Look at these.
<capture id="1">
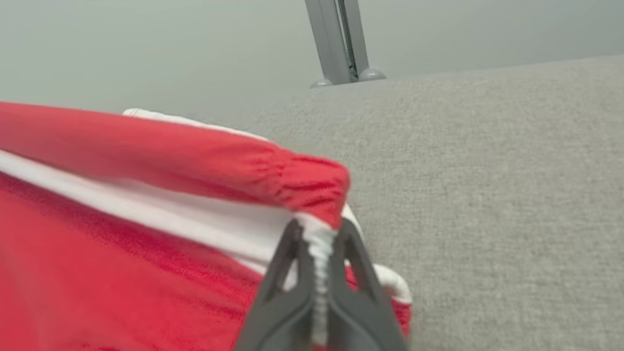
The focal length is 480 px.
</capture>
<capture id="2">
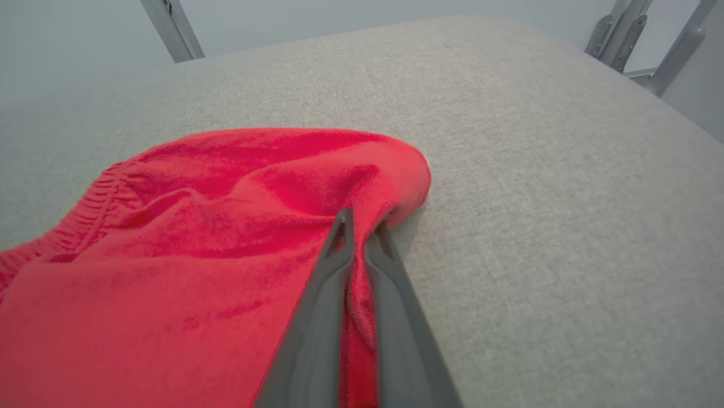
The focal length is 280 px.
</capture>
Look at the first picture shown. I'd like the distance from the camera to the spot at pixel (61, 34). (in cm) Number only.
74.6
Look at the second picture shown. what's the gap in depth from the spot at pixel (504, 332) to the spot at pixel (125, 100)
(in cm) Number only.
15.1
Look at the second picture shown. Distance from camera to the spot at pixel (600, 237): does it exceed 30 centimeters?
no
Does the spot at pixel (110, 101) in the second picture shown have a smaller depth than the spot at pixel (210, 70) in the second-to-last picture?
yes
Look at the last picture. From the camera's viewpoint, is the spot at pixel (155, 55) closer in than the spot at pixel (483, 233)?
no
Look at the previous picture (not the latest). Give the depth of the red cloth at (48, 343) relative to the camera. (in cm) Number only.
16.0
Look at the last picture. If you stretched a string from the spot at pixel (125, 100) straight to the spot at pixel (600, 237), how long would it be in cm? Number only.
39.8
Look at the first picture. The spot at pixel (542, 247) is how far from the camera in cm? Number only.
16.9
